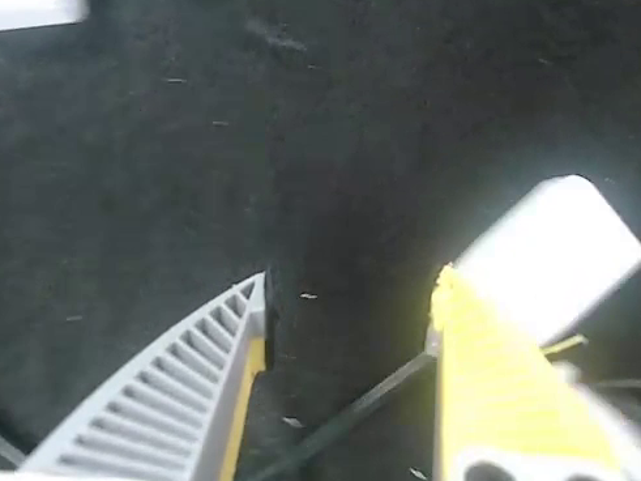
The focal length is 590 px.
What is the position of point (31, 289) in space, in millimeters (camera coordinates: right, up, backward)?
(-80, -13, -168)

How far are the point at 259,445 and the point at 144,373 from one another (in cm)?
8.5

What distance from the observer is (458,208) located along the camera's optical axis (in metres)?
0.183

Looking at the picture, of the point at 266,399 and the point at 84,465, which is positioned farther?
the point at 266,399

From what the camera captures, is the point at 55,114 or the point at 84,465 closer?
the point at 84,465

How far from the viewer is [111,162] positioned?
0.570 ft

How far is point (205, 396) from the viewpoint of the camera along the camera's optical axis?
0.093m

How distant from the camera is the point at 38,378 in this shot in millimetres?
166

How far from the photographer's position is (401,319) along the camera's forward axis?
0.178m

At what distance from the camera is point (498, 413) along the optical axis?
88 millimetres

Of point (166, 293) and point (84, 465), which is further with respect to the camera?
point (166, 293)

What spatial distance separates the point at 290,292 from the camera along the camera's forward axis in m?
0.176

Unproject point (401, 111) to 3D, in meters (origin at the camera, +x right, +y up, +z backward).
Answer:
(0.025, 0.040, -0.184)

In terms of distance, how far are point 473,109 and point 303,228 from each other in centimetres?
6.6

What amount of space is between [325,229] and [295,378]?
4.4 cm

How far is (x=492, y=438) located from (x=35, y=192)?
0.142m

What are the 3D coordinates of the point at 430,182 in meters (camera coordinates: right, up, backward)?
(0.034, 0.018, -0.183)

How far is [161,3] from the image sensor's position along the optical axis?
0.588 ft

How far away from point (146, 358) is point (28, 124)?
10.7 centimetres

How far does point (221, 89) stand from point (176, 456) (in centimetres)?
12.3

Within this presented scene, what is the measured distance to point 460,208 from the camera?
0.183m
